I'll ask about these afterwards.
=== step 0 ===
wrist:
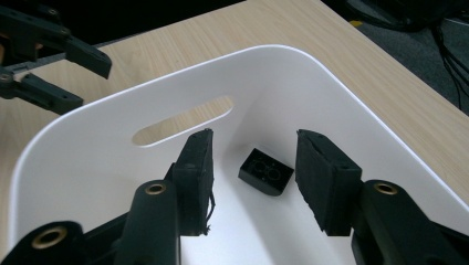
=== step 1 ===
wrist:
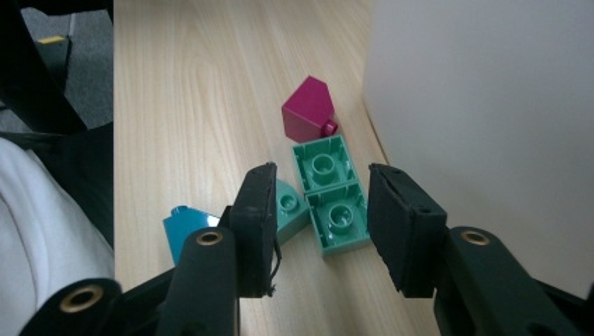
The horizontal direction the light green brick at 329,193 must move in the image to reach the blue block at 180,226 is left.
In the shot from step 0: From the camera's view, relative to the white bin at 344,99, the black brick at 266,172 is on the left.
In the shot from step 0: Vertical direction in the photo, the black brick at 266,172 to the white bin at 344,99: up.
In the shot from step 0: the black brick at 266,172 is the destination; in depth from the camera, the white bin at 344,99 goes farther
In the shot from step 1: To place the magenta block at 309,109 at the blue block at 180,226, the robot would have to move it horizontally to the left in the image.
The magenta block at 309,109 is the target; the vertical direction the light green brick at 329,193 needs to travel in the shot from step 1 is up.
